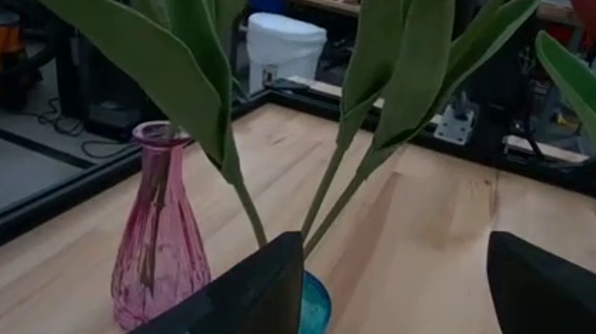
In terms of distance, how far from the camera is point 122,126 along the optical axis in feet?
8.126

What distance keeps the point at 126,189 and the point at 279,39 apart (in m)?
2.255

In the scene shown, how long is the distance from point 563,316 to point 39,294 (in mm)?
390

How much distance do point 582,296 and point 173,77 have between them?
123 mm

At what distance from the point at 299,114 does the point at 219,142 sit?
1.985ft

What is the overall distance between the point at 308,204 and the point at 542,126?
2.786 metres

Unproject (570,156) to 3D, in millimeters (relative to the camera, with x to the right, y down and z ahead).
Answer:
(458, -19, 724)

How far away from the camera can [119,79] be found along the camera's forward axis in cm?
245.8

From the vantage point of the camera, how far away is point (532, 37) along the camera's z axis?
58.1 centimetres

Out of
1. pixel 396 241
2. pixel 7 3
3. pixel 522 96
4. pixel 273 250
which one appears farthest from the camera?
pixel 7 3

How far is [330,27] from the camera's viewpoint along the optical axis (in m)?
3.101

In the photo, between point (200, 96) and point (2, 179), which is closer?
point (200, 96)

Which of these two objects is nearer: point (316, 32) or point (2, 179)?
point (2, 179)

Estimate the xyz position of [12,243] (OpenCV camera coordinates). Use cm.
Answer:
(-23.9, 6.5, 42.0)

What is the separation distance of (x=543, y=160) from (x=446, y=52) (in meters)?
0.608

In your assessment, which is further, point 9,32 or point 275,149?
point 9,32

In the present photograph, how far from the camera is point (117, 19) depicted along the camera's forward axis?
0.119 meters

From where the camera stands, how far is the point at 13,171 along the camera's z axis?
2035 mm

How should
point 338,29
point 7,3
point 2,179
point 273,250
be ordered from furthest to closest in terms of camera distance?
point 338,29 > point 7,3 > point 2,179 > point 273,250

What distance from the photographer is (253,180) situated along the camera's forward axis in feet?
1.847

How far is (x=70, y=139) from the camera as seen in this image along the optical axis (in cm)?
239.4

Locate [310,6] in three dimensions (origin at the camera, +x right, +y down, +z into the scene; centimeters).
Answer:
(8.7, -100.6, 292.2)

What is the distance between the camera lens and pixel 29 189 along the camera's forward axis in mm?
1928
